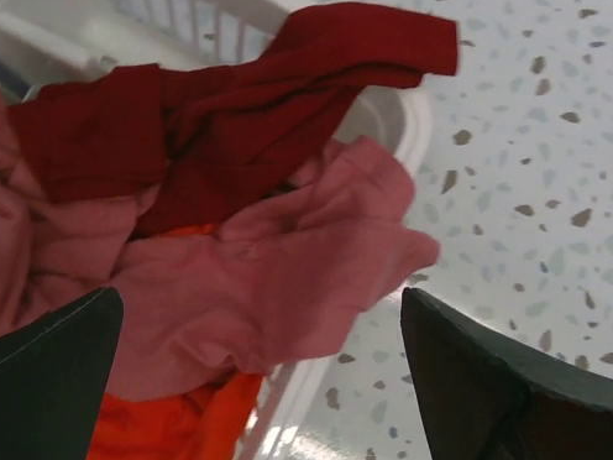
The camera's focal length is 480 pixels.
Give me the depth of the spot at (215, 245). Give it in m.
Depth: 0.369 meters.
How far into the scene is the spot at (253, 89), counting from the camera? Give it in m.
Estimated at 0.306 meters.
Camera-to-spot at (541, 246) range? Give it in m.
It's about 0.465 meters away.
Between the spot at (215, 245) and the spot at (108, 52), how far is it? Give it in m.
Just about 0.196 meters.
